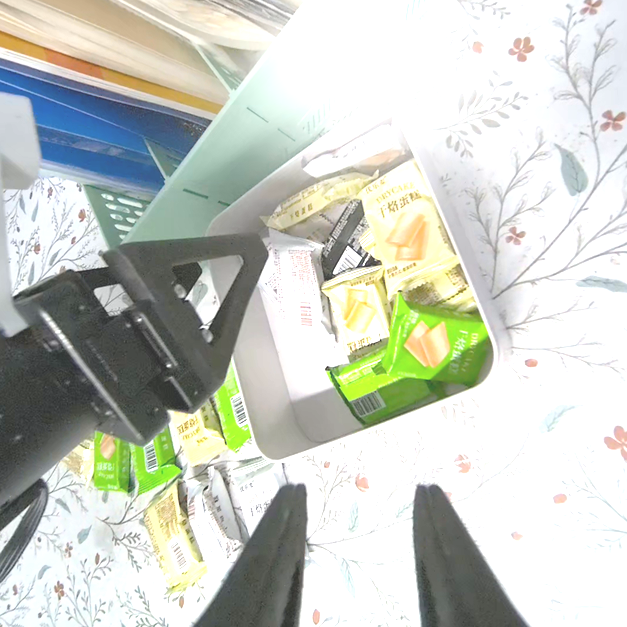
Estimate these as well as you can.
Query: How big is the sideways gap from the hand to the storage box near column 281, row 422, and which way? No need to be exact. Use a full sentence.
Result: The arm's lateral step to align the jaws with the storage box near column 281, row 422 is 7 cm to the left.
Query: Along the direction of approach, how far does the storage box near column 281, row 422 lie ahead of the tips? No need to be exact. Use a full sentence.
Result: Counting only the direction the gripper points, the storage box near column 281, row 422 is ahead of the jaw tips by 18 cm.
